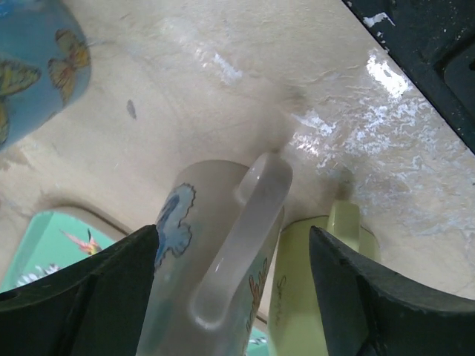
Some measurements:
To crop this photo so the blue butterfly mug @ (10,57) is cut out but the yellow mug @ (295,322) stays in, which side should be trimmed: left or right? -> left
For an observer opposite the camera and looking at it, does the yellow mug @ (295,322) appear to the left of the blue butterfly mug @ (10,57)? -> yes
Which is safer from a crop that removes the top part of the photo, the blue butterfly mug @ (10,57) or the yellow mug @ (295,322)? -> the yellow mug
